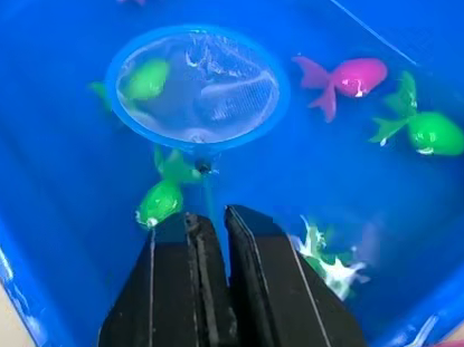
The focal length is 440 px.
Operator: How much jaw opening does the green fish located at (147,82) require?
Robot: Roughly 1.4 centimeters
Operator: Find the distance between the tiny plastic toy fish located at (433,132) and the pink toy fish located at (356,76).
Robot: Roughly 4.0 centimeters
